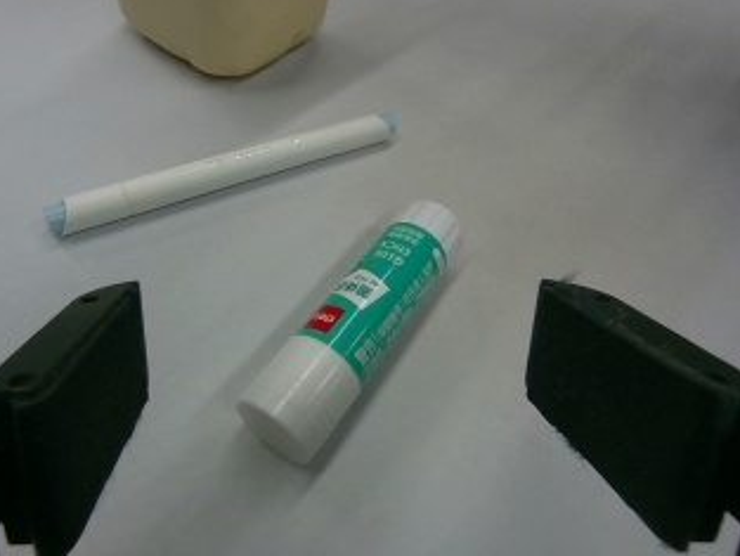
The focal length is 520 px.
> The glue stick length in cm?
9.9
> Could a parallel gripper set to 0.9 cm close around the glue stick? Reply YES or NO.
NO
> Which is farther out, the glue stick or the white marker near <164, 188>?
white marker
